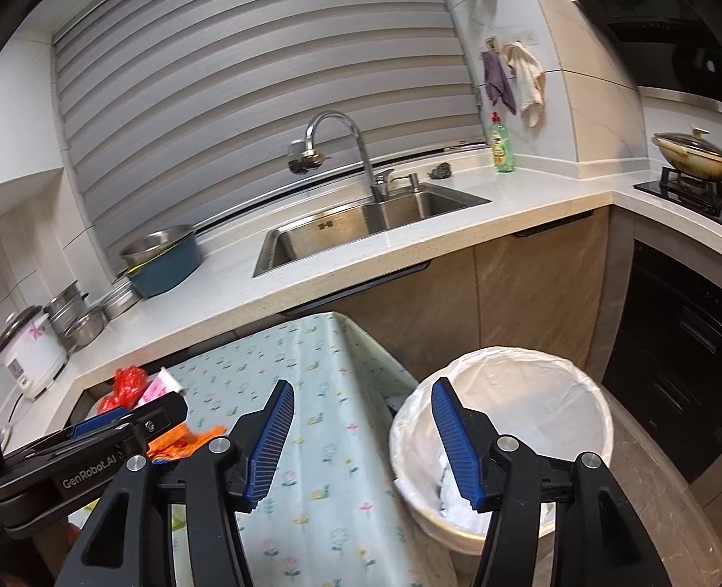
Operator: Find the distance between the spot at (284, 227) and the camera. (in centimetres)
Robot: 97.4 cm
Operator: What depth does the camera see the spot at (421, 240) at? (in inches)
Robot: 21.2 in
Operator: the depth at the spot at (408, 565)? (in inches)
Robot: 6.4 in
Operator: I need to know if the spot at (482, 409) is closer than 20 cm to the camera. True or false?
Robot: false
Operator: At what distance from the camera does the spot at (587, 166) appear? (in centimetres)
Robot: 67.8 cm
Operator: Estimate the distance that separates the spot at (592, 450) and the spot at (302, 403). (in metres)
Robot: 0.353 m
